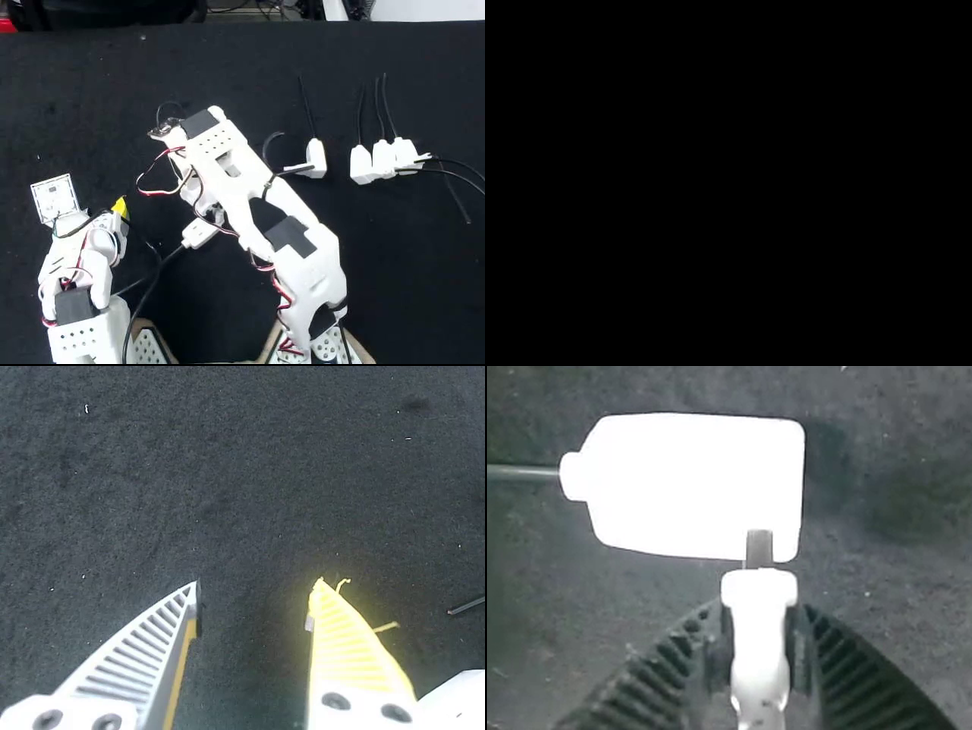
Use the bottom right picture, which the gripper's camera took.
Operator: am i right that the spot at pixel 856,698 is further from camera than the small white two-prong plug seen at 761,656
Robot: no
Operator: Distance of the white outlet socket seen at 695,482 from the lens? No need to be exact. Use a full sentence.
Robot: From the lens, the white outlet socket seen at 695,482 is about 5 inches away.
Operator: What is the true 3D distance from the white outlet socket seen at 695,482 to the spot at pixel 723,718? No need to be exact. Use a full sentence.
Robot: Measured in 3D, the distance from the white outlet socket seen at 695,482 to the spot at pixel 723,718 is 5 inches.
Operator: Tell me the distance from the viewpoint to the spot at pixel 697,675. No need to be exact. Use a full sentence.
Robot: The distance from the camera to the spot at pixel 697,675 comes out to 4 inches.
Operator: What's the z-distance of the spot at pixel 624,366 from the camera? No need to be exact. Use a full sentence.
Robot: Looking through the camera, the spot at pixel 624,366 is about 5 inches away.
